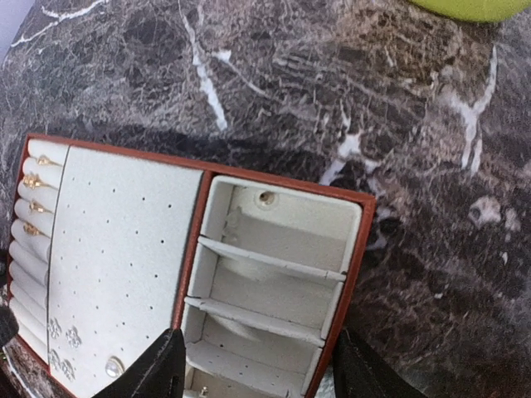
### If the camera were level and pointing due south, would the jewelry at pixel (31, 182) be toward the east or west?
east

### To measure how far the jewelry at pixel (31, 182) is from the gripper, holding the tape's zero end at the gripper, which way would the tape run as seen from the camera, right or left?
left

### For someone facing the lens head-on, which arm, left or right, would have to reach across their body to touch the lime-green bowl at pixel (469, 10)?
right

